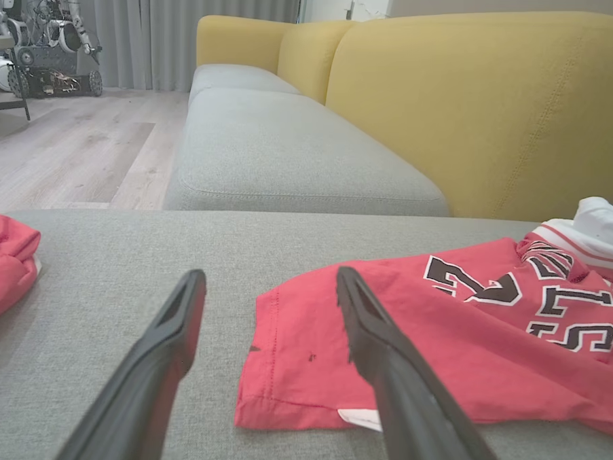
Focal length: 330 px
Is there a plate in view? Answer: nope
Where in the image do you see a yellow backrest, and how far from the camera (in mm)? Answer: (499, 106), 660 millimeters
